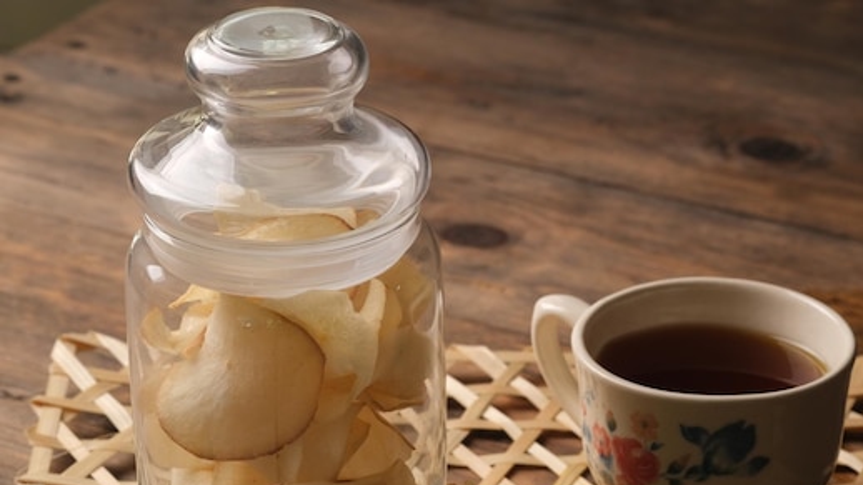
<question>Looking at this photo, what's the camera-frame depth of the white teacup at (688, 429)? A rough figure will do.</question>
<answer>0.73 m</answer>
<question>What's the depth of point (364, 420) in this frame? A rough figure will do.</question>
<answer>0.72 m</answer>
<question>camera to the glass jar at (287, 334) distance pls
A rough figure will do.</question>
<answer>0.69 m</answer>
